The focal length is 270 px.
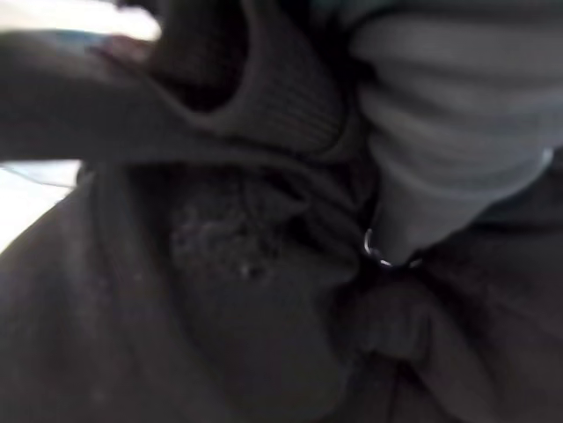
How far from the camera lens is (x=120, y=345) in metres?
0.059

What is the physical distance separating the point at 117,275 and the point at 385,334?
78 millimetres

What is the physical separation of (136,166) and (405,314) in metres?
0.087

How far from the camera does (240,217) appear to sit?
0.199ft

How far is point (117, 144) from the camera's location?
4.7 centimetres

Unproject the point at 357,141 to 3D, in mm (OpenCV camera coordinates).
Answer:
(17, -20, 66)

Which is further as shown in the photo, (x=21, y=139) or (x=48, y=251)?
(x=48, y=251)

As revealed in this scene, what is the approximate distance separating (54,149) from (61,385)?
4.9 cm

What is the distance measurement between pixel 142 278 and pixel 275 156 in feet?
0.126

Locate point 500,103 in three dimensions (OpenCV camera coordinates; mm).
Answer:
(38, -22, 49)

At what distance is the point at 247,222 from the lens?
61 mm

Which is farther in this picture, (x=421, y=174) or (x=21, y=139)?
(x=421, y=174)

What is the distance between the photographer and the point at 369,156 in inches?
2.70

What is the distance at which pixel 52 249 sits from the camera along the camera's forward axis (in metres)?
0.063

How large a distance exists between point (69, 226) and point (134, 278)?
0.82 inches

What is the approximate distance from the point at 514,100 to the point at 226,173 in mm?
55

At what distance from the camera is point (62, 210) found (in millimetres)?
64

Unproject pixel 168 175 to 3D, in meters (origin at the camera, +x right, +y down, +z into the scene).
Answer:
(-0.026, -0.011, 0.061)

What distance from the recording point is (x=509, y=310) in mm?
85

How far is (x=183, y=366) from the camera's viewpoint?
0.060 m
